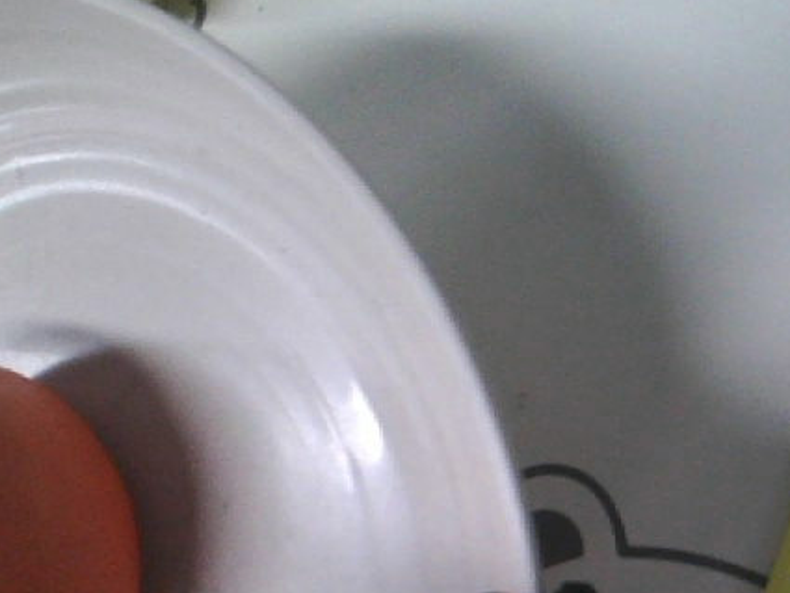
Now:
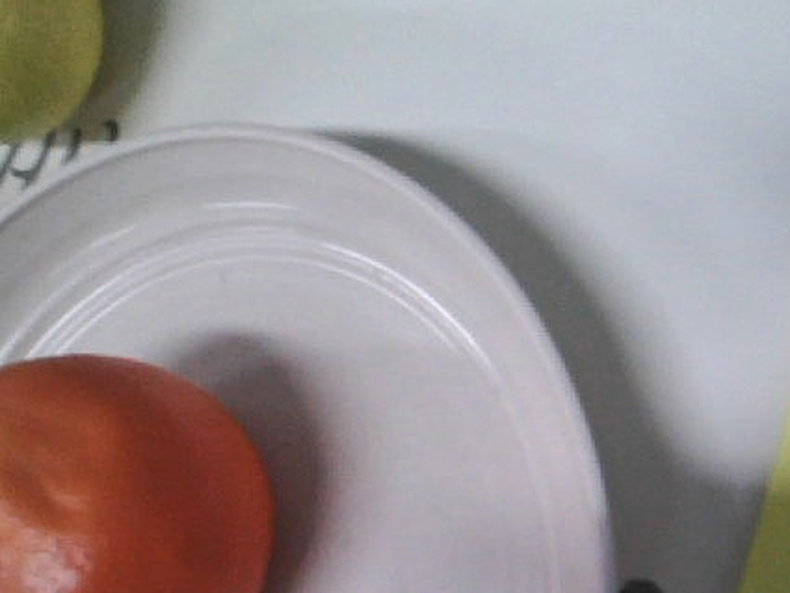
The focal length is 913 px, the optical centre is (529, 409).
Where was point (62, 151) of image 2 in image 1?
hidden
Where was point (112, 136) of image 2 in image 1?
[195, 22]
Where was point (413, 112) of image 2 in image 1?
out of view
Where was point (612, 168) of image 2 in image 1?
[698, 39]
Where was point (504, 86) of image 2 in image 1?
out of view
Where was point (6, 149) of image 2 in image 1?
hidden
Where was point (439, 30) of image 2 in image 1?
out of view
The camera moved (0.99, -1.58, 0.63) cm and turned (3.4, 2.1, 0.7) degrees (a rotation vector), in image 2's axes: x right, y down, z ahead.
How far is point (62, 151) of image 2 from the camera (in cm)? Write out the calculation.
Same point in image 1: hidden, so can't triangulate
Depth ≈ 24.9 cm
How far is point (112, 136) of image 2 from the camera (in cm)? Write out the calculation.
Same point in image 1: (195, 22)
Lens distortion: small
Without the rotation = (195, 22) rotated by (-3.4, -2.1, -0.7) degrees = (160, 84)
Parallax in y = 84 - 136 = -52 px
Pixels from centre = 84 - 409 = -325 px
Depth = (focal length × move down - pixels from centre × move ahead) / parallax = (913 × (-1.58) - (-325) × 0.63) / (-52) = (-1442.54 - (-204.75)) / (-52) = -1237.79 / (-52) = 23.8 cm
